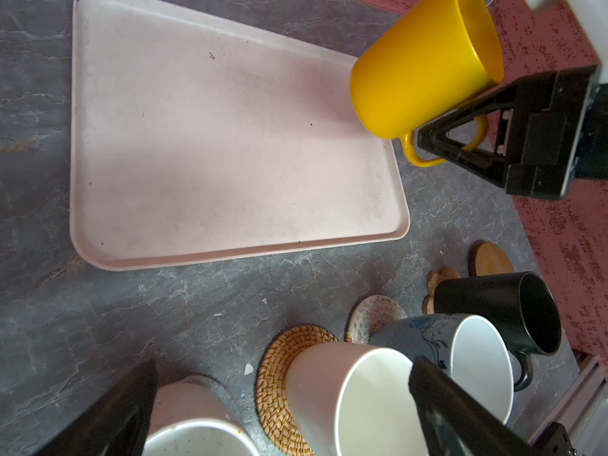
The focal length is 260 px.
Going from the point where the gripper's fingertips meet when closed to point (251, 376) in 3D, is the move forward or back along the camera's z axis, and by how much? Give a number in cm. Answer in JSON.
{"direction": "forward", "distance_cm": 14.3}

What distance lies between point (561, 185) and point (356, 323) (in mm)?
205

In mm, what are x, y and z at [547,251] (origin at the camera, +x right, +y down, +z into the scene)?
(511, 46, 586)

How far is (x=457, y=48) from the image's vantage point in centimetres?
18.0

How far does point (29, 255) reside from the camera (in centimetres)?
17.9

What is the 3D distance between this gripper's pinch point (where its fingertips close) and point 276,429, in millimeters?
184

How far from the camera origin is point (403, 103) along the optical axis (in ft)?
0.71

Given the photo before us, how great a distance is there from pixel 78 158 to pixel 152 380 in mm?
210

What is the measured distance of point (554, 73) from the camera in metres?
0.16

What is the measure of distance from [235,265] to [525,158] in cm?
23.7

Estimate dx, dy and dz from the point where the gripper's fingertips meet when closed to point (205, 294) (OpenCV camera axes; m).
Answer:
(-0.084, 0.008, 0.140)

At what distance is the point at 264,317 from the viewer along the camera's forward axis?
256mm

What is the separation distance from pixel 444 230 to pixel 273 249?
0.30 metres

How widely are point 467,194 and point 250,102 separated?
16.12 inches

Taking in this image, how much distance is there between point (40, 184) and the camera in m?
0.19

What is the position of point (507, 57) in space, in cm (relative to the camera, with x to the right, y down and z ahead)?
(43.4, -34.2, 58.5)

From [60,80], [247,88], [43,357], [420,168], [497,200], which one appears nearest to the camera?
[43,357]

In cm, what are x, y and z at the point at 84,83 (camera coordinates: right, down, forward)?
(-20.4, -12.5, 22.1)

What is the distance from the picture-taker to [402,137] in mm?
253

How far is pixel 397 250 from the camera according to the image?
368 mm

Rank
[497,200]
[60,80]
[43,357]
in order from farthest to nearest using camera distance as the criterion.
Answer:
[497,200] → [60,80] → [43,357]

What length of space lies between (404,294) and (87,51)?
0.44 m

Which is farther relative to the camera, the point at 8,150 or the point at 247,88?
the point at 247,88

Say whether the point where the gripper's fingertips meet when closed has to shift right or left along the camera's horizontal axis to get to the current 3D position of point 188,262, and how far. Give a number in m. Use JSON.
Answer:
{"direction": "left", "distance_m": 0.094}

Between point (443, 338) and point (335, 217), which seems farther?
point (335, 217)

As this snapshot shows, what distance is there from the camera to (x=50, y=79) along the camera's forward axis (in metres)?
0.21

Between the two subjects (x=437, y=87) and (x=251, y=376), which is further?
(x=251, y=376)
